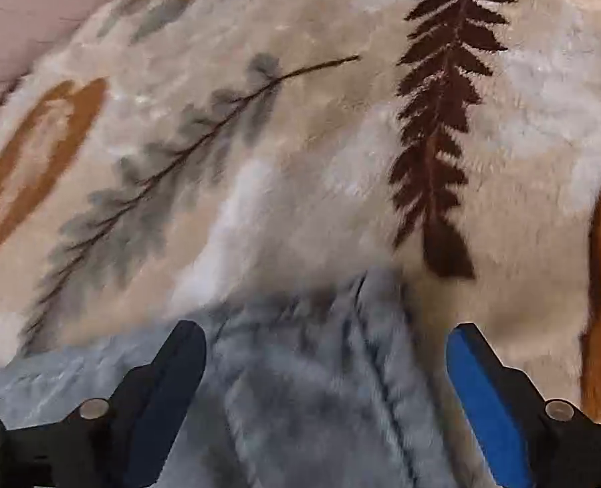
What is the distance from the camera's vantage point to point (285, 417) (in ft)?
0.429

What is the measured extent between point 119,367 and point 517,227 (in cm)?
16.5

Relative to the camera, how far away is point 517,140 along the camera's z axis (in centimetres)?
14.0

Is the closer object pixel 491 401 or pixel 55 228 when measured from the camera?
pixel 491 401

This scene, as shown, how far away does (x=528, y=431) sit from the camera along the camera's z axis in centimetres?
6.4

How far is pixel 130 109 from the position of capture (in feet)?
0.704

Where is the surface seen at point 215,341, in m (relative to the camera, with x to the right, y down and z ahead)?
(-0.031, 0.036, 0.147)

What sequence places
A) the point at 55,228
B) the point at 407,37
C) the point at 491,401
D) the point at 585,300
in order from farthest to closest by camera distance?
the point at 55,228, the point at 407,37, the point at 585,300, the point at 491,401

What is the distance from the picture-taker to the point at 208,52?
21.0cm

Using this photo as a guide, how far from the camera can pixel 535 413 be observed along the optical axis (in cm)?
6.8

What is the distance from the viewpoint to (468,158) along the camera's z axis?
5.73 inches

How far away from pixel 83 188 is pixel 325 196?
14.0 cm

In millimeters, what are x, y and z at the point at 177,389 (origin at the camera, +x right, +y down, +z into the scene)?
(-31, 37, 96)

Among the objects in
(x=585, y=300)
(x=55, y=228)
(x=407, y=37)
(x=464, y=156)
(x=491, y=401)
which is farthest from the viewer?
(x=55, y=228)

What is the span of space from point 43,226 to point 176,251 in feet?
0.365

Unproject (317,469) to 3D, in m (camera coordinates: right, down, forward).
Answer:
(0.005, 0.075, 0.122)

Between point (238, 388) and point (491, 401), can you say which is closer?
point (491, 401)

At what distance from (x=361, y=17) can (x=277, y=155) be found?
0.089 m

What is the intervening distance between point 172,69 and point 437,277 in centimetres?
18.4

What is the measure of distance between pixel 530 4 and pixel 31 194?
31.1cm

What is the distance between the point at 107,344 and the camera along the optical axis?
0.164m

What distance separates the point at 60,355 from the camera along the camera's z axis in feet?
0.568

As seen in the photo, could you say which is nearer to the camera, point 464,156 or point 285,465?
point 285,465
